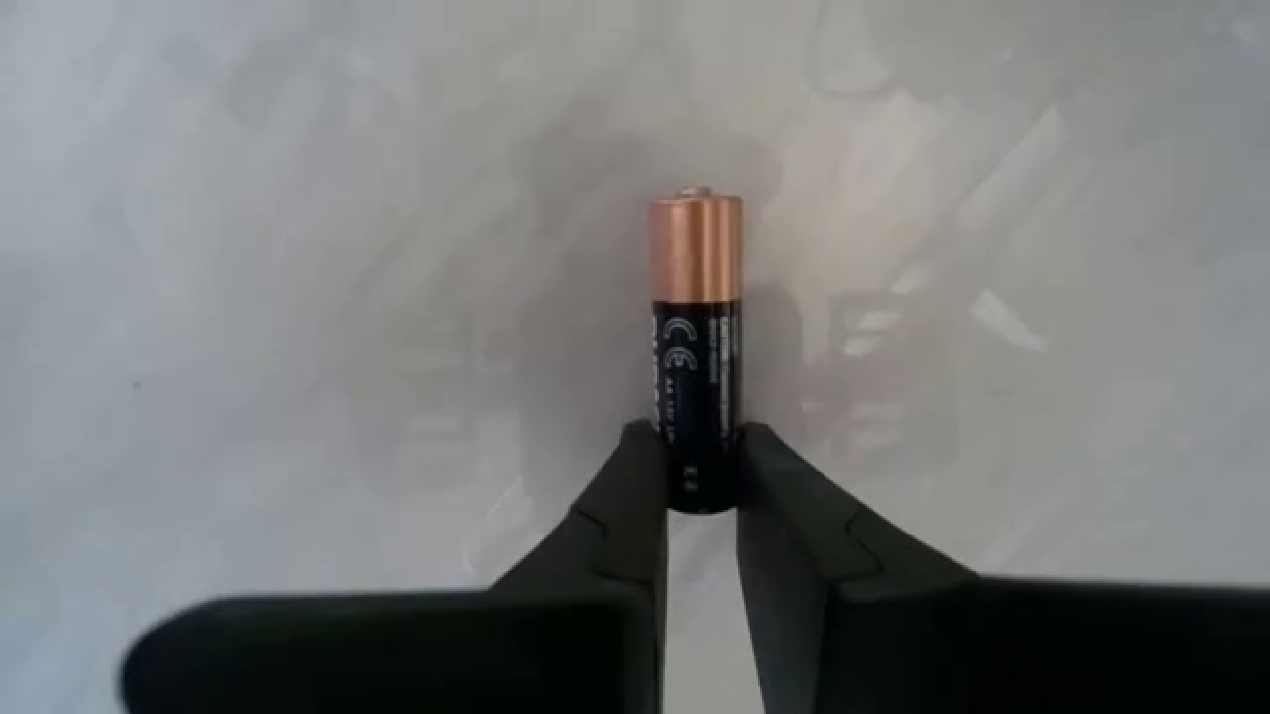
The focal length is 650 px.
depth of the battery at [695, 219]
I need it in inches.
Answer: I'd estimate 3 inches.
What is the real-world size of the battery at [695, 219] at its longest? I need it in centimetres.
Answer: Around 5 centimetres, longest side.
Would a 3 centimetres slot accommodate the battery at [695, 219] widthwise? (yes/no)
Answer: yes
